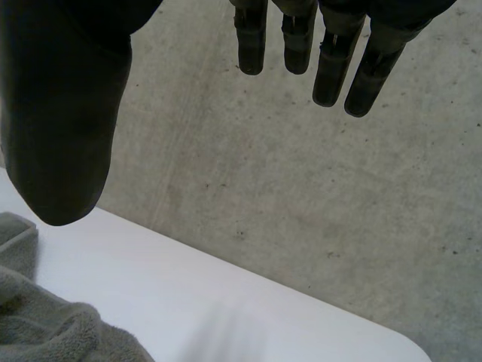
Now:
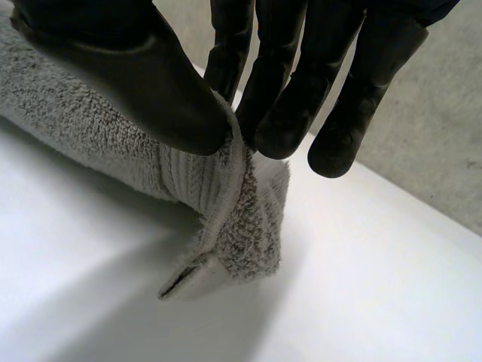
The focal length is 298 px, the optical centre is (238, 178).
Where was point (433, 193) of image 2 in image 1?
[309, 284]
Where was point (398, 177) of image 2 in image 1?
[279, 275]
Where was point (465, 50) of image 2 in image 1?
[300, 167]
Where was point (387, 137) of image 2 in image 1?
[261, 242]
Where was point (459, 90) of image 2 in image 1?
[304, 198]
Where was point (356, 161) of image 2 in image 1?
[241, 268]
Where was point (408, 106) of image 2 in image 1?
[271, 214]
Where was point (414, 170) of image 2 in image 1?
[290, 266]
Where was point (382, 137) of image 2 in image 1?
[257, 243]
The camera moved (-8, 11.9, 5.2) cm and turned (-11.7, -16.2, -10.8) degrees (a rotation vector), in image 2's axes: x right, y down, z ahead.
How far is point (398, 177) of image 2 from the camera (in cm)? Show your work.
In image 1: (279, 275)
Lens distortion: small
Corrected for the turn = (279, 275) rotated by (11.7, 16.2, 10.8) degrees = (352, 230)
Shift in y = 230 - 177 = 53 px
Pixels from centre = 230 - 178 = 52 px
Depth = (focal length * move down - pixels from centre * move ahead) / shift = (298 * 11.9 - 52 * 5.2) / 53 = (3546.2 - 270.4) / 53 = 3275.8 / 53 = 61.8 cm
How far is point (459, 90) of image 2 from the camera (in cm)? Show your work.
In image 1: (304, 198)
Lens distortion: small
Corrected for the turn = (304, 198) rotated by (11.7, 16.2, 10.8) degrees = (401, 158)
Shift in y = 158 - 90 = 68 px
Pixels from centre = 158 - 178 = -20 px
Depth = (focal length * move down - pixels from centre * move ahead) / shift = (298 * 11.9 - (-20) * 5.2) / 68 = (3546.2 - (-104)) / 68 = 3650.2 / 68 = 53.7 cm
